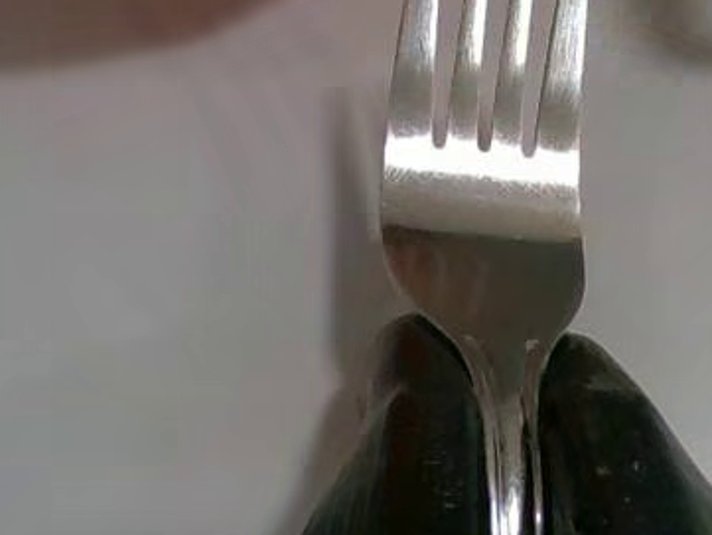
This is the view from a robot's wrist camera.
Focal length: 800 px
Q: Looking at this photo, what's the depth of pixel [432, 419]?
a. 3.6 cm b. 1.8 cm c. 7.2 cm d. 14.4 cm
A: c. 7.2 cm
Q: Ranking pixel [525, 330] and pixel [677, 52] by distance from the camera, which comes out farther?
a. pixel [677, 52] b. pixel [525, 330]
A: a. pixel [677, 52]
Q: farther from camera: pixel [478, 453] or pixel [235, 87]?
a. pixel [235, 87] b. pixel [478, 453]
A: a. pixel [235, 87]
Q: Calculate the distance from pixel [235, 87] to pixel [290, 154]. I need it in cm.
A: 1.7 cm
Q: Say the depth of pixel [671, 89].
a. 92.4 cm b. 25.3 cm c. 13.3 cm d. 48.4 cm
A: c. 13.3 cm
